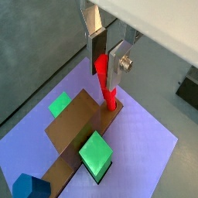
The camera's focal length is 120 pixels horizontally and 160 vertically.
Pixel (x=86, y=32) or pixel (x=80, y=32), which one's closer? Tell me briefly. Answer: Pixel (x=86, y=32), it seems.
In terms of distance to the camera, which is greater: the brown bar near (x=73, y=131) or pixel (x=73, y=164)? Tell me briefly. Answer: Pixel (x=73, y=164).
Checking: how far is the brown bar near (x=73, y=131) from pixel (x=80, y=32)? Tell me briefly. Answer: roughly 12.0 inches
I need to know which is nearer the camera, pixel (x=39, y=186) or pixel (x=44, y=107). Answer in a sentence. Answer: Pixel (x=39, y=186) is closer to the camera.
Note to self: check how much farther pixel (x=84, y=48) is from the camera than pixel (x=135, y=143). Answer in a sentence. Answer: Pixel (x=84, y=48) sits 7.3 inches further back.
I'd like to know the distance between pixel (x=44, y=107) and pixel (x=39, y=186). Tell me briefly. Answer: 5.0 inches
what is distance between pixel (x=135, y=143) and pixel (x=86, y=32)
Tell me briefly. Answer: Just about 6.0 inches.
